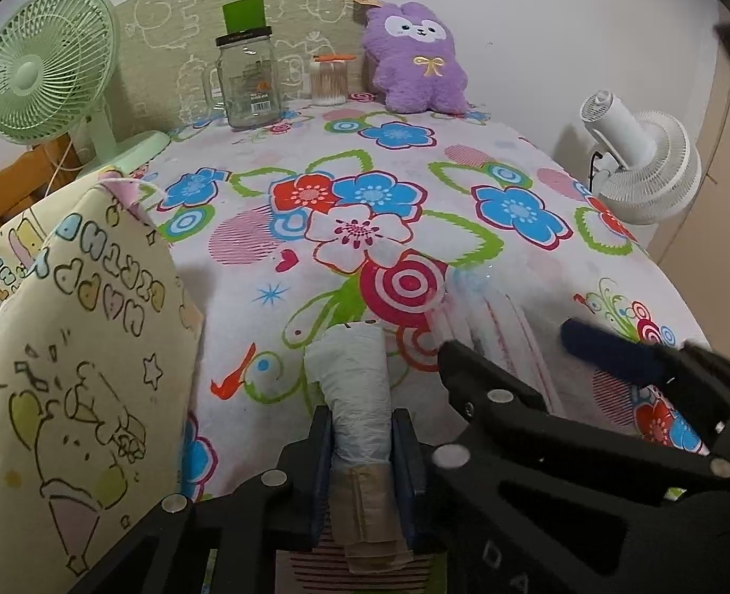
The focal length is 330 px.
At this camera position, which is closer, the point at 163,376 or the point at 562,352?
the point at 163,376

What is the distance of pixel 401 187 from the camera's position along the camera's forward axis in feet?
0.81

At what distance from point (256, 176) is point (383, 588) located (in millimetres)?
305

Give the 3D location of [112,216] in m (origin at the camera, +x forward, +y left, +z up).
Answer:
(0.083, 0.084, 0.030)

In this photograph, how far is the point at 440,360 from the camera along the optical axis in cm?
11.8

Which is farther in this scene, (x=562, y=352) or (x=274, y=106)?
(x=274, y=106)

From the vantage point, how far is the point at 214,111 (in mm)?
455

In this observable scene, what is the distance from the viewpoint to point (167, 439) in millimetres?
99

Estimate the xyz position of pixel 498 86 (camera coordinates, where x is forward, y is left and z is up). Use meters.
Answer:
(0.508, -0.260, 0.420)

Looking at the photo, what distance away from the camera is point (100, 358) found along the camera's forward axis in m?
0.07

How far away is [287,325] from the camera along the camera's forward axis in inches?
6.28

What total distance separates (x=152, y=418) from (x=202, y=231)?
162 mm

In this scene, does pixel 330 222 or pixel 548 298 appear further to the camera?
pixel 330 222

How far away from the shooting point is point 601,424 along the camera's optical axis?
118mm

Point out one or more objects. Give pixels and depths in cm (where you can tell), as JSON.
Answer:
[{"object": "purple plush toy", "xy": [416, 58], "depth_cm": 35.4}, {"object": "white fan", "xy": [643, 168]}, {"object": "cream printed fabric bag", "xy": [77, 358], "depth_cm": 6.0}, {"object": "flowered tablecloth", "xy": [408, 183], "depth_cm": 25.2}, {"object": "glass jar", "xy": [249, 83]}, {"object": "green fan", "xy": [43, 73]}]

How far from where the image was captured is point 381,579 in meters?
0.08

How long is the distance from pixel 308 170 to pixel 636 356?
273 millimetres

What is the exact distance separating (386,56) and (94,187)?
1.420ft
